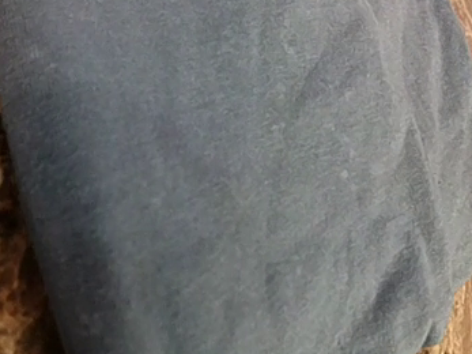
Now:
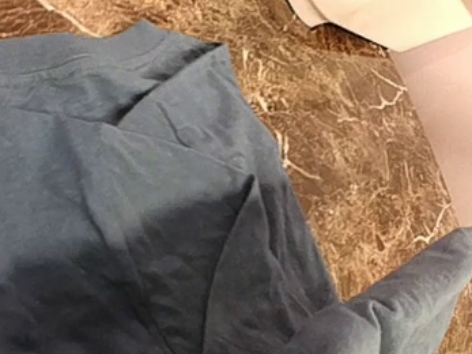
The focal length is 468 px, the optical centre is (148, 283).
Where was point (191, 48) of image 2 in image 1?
out of view
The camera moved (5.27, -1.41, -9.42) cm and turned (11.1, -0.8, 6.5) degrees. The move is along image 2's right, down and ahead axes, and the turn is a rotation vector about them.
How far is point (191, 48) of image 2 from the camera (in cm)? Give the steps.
Match in image 1: out of view, so can't triangulate
Depth ≈ 28.6 cm
